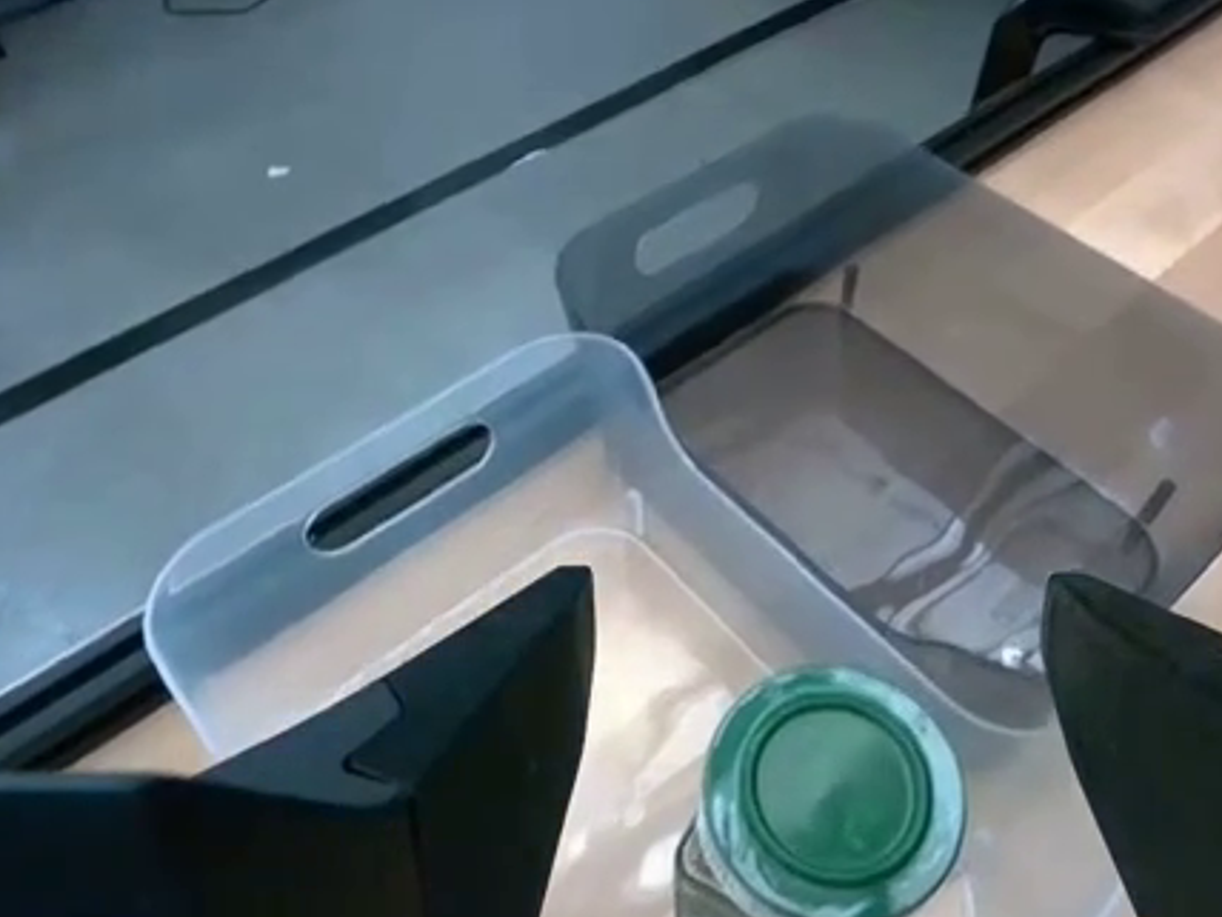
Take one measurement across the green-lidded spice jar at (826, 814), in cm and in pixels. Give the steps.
Actual size ~ 3.9 cm
Edges: (700, 814), (963, 814)
Size in pixels = 963 - 700 = 263 px
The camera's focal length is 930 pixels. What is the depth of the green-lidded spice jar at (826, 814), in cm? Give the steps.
Distance from the camera = focal length * actual size / size in pixels = 930 * 3.9 / 263 = 13.8 cm
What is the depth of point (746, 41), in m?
2.115
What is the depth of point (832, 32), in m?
2.147
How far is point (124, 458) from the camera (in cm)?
135.9
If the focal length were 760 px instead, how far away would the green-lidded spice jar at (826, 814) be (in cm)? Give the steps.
Distance from the camera = focal length * actual size / size in pixels = 760 * 3.9 / 263 = 11.3 cm
